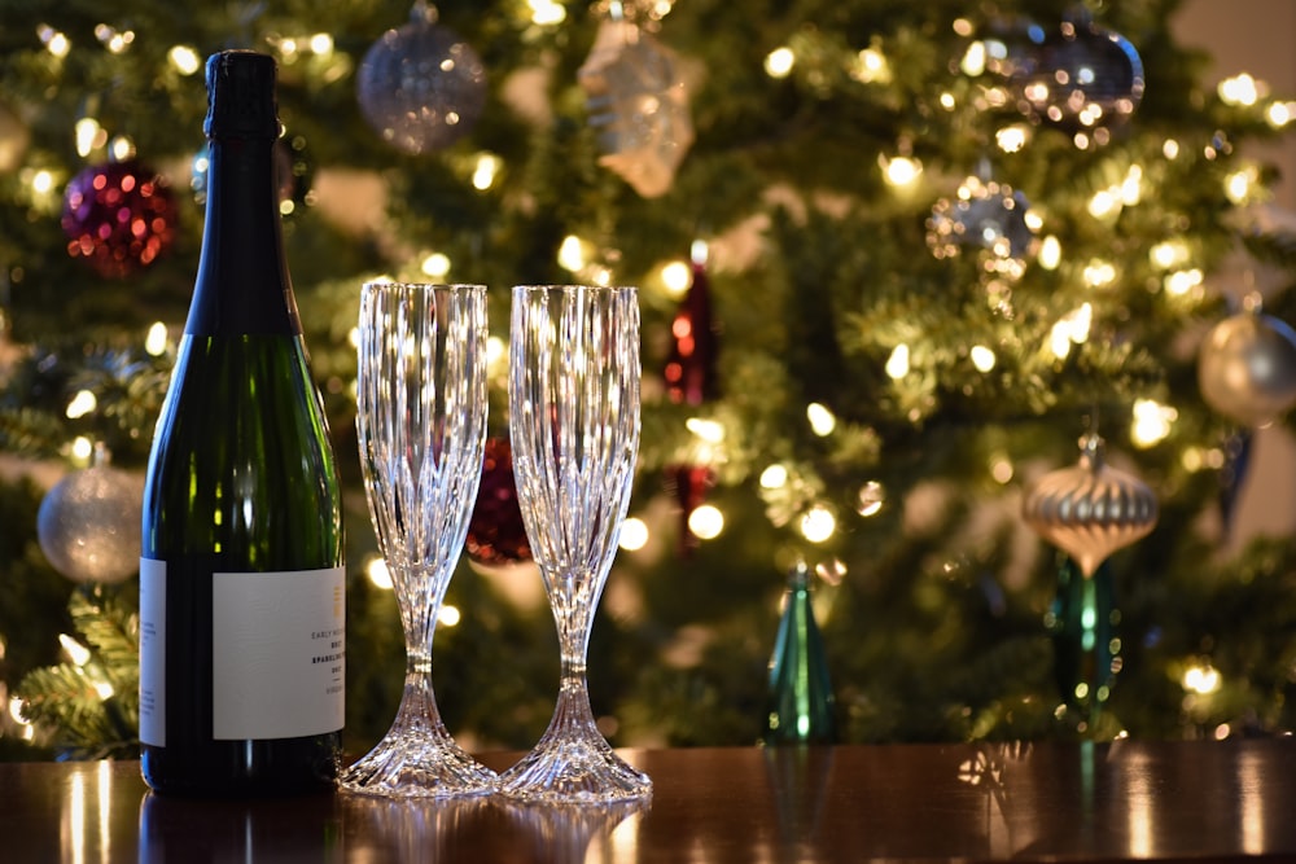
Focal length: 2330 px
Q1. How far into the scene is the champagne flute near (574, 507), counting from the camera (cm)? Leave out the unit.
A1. 93.5

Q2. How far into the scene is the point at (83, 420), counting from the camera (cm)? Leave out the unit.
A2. 147.9

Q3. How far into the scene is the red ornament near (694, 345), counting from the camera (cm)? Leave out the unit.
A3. 159.0

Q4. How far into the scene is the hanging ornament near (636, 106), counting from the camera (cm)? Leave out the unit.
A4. 145.0

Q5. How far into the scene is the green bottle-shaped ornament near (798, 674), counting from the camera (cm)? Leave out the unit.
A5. 132.6

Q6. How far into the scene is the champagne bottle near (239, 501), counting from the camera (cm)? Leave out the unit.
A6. 97.1

